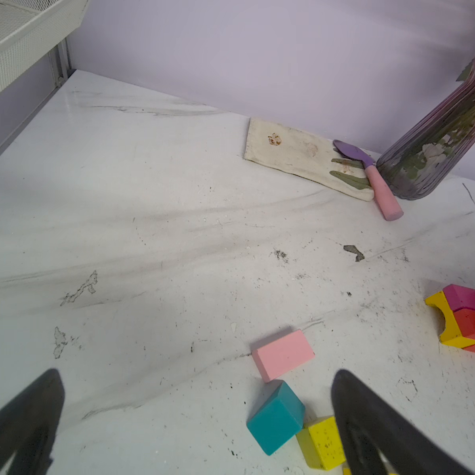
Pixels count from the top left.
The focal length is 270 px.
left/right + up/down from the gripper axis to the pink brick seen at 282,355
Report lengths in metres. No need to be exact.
It's 0.09 m right and 0.14 m down in the gripper's frame.
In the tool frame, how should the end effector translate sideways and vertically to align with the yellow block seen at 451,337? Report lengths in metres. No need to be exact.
Shift 0.31 m right and 0.17 m down.
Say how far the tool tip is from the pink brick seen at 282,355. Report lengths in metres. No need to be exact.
Distance is 0.21 m.
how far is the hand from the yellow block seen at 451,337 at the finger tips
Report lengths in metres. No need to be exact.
I estimate 0.39 m.
